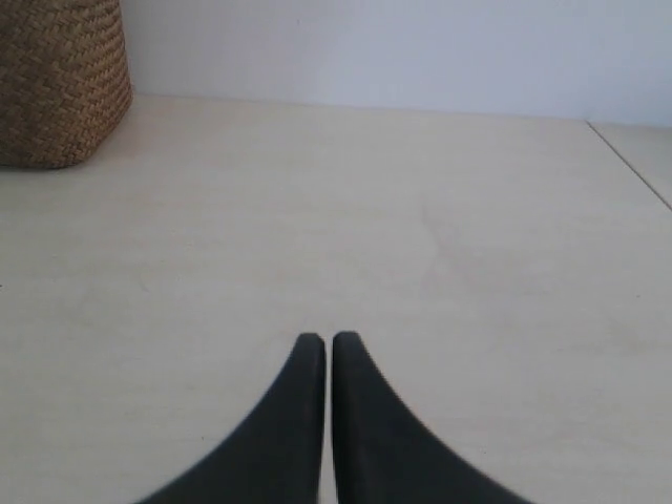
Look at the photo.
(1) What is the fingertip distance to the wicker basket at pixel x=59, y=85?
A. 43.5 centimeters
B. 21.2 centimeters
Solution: A
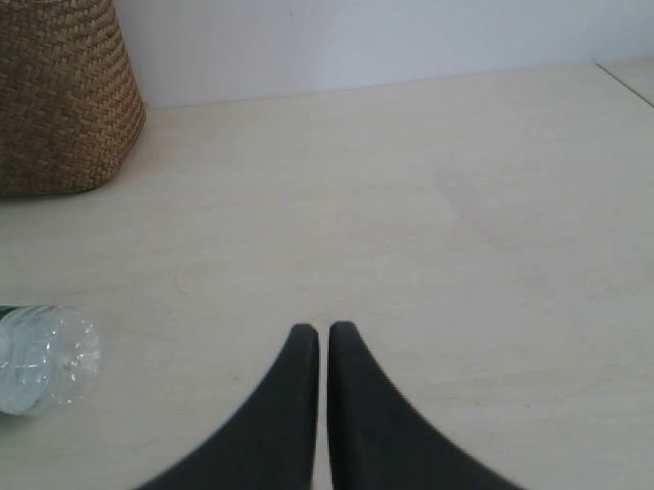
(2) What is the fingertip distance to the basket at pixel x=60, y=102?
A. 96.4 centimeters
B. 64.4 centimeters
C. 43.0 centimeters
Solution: C
